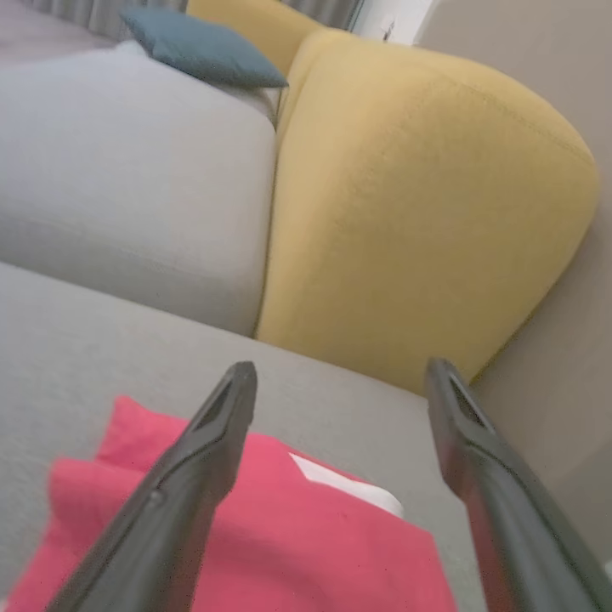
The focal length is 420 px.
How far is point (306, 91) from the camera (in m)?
1.172
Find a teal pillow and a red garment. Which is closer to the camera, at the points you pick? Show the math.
Teal pillow: pixel (195, 45), depth ≈ 133.1 cm
Red garment: pixel (308, 551), depth ≈ 17.4 cm
Compare the depths: 17.4 < 133.1
Closer to the camera: red garment
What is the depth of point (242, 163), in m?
0.867
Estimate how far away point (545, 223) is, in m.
0.455
